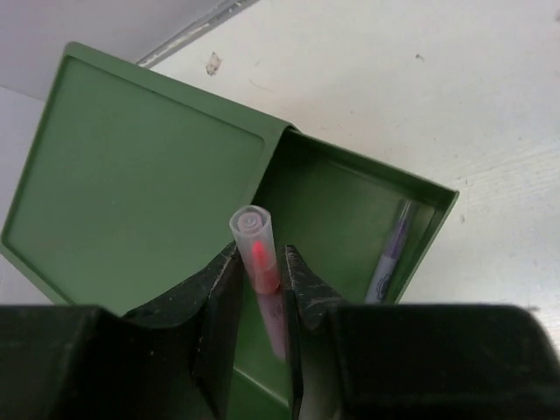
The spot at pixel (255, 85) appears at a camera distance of 44 centimeters.
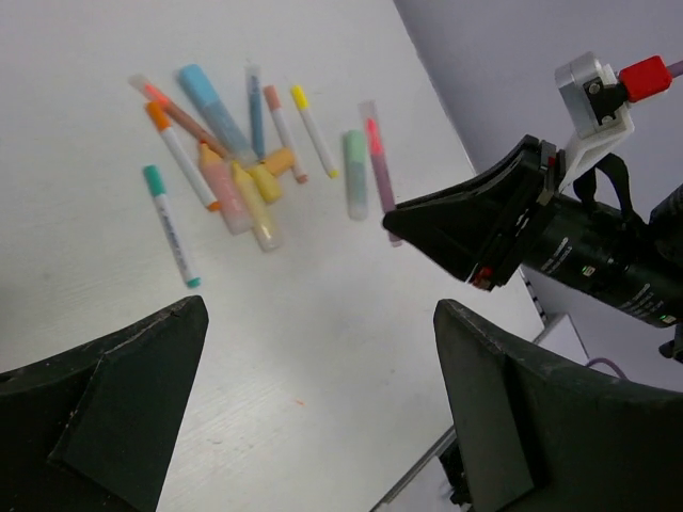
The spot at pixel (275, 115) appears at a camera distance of 49 centimeters.
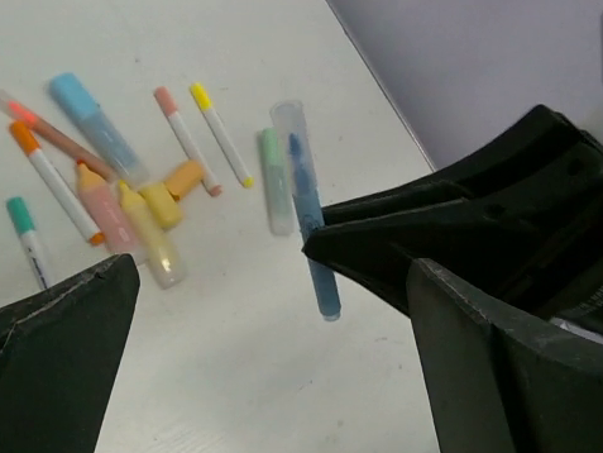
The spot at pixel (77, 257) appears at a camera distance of 40 centimeters.
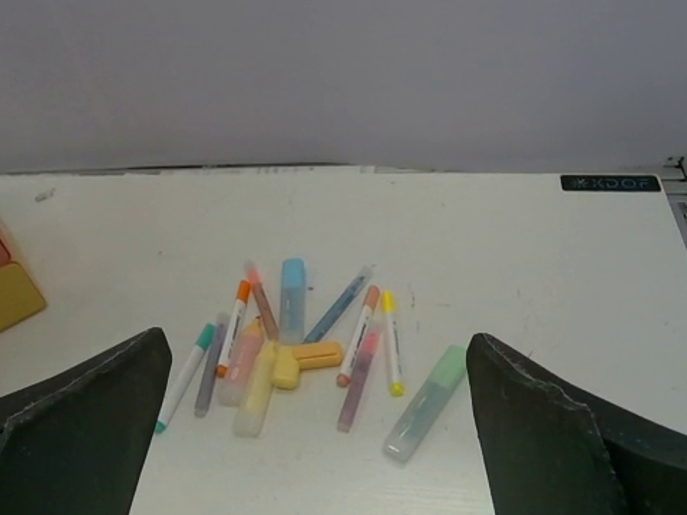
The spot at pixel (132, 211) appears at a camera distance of 76 centimeters.
